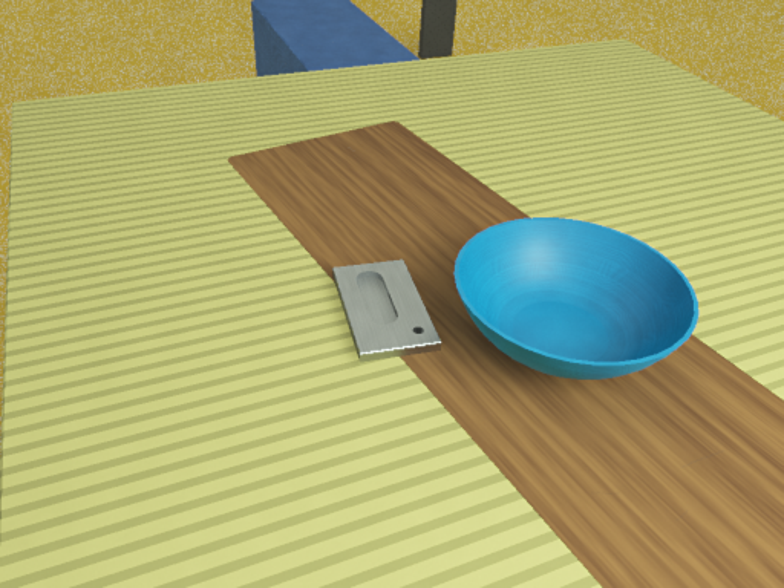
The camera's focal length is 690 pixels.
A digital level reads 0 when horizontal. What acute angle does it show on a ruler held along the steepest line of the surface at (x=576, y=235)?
65°
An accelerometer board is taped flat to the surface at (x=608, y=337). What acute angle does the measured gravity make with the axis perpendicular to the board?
5°
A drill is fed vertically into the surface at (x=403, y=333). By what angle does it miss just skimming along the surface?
90°
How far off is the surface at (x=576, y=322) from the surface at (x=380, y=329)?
5.8 inches
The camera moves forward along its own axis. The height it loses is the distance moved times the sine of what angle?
38°
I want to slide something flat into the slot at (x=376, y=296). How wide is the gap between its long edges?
0.8 inches
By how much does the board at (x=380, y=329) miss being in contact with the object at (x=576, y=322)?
1.1 inches
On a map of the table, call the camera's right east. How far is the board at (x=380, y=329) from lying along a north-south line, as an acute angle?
17°
